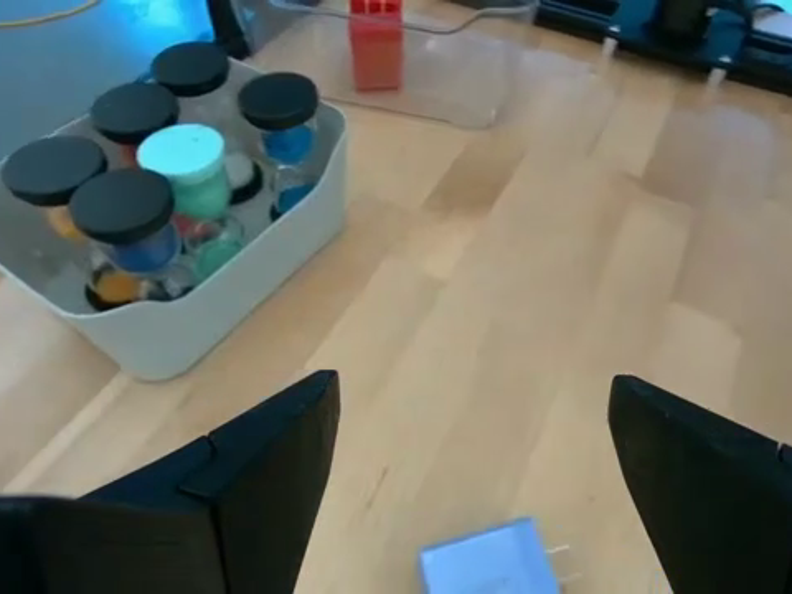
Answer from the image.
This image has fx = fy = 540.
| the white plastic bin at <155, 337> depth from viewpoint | 27.4 cm. |
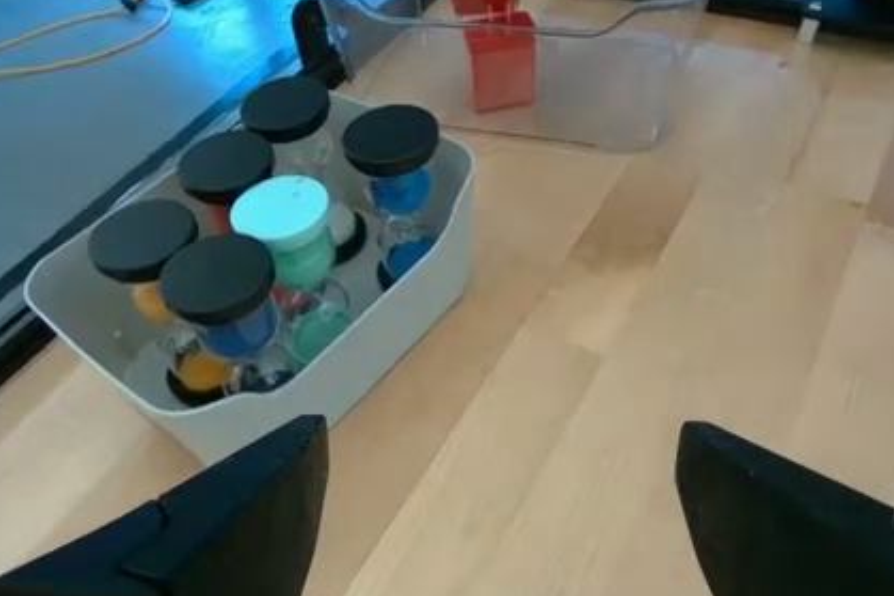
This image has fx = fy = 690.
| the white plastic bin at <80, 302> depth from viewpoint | 34.3 cm. |
